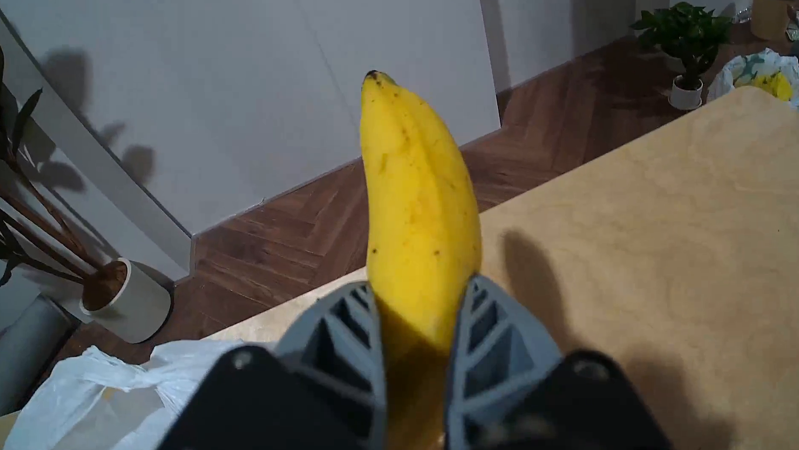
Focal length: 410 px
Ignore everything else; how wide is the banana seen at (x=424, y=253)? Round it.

3 cm

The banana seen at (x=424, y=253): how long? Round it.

7 cm

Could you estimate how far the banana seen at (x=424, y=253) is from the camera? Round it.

11 cm

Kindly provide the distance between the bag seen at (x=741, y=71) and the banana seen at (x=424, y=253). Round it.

142 cm

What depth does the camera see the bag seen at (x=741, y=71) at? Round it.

111 cm

